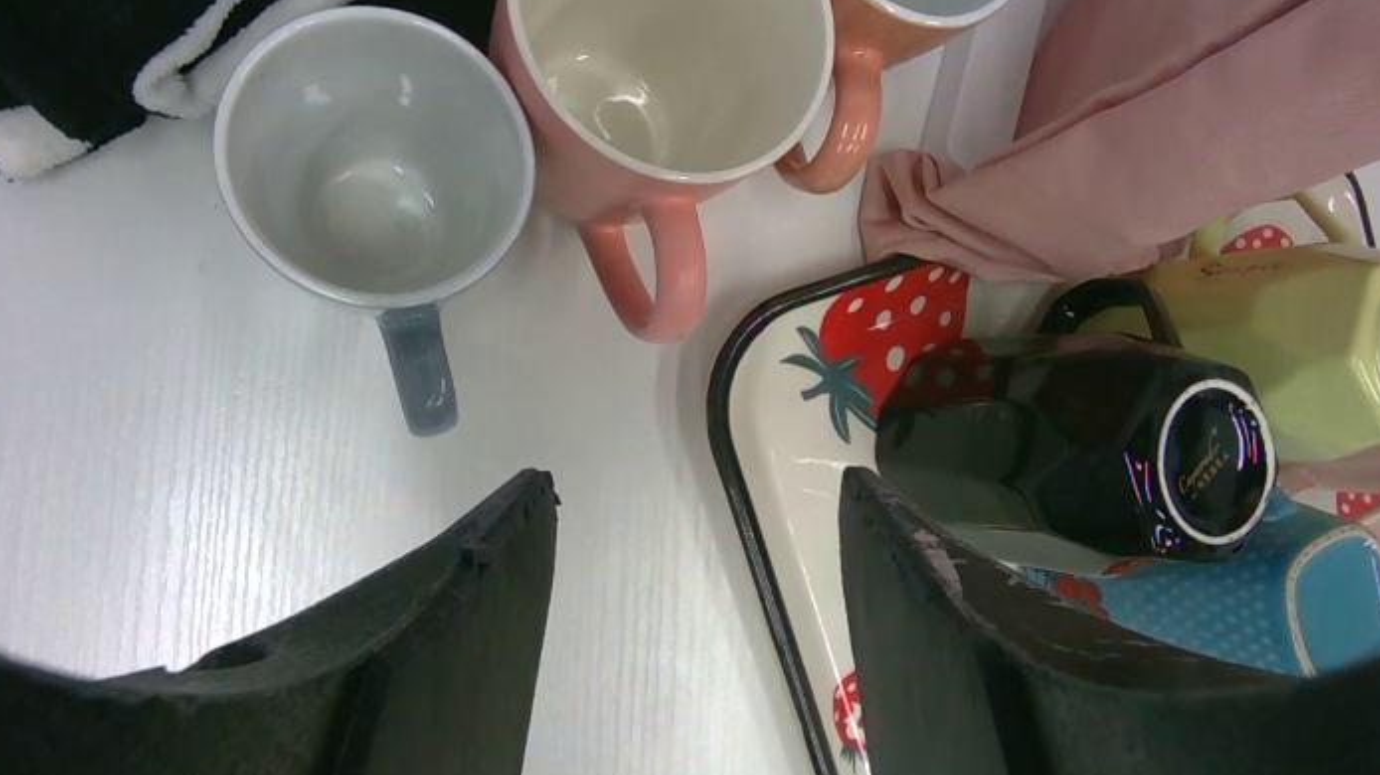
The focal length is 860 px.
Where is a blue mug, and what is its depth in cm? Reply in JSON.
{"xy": [1291, 613], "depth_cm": 26.0}
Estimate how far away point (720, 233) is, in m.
0.313
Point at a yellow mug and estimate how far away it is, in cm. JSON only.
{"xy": [1339, 316], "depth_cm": 27.1}
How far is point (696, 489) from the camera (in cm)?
30.6
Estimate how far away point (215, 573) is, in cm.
25.4
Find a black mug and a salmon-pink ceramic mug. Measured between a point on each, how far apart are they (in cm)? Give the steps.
Black mug: at (1074, 444), depth ≈ 24.5 cm
Salmon-pink ceramic mug: at (665, 8), depth ≈ 25.8 cm
Difference in the image plane ≈ 17.6 cm
Depth difference = 25.8 - 24.5 = 1.3 cm
Straight-line distance = sqrt(difference in the image plane^2 + depth difference^2) = sqrt(17.6^2 + 1.3^2) = 17.6 cm
